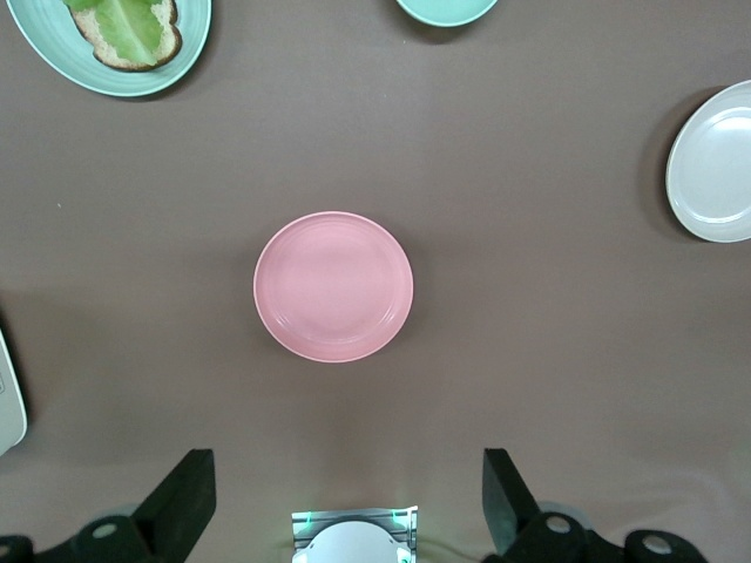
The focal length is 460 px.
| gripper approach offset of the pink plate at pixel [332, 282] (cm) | 43 |
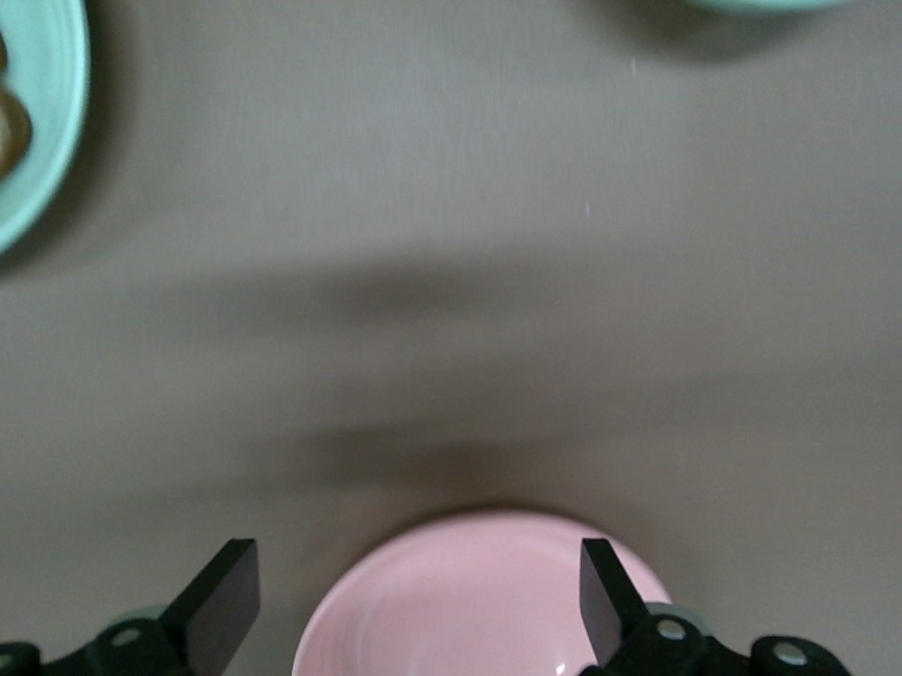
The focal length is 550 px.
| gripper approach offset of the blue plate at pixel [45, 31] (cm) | 5 |
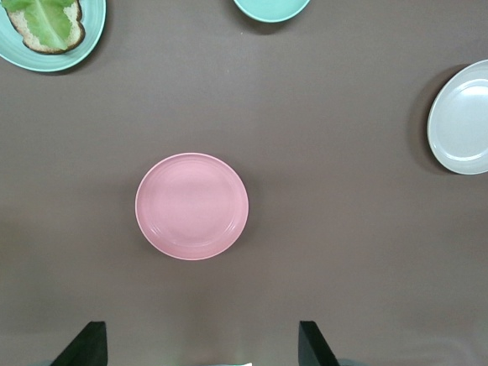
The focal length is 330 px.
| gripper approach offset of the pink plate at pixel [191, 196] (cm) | 43 |
